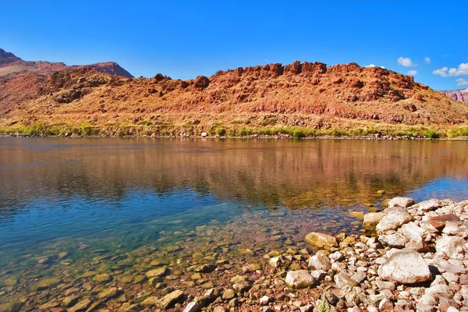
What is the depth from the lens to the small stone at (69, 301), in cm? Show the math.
Edge pixels: (61, 303), (78, 298)
Real span across the line of sight: about 41.0 cm
Span in pixels = sqrt((78 - 61)^2 + (303 - 298)^2) = 18 px
Focal length: about 310 px
Depth = focal length * real span / span in pixels = 310 * 41.0 / 18 = 706.1 cm
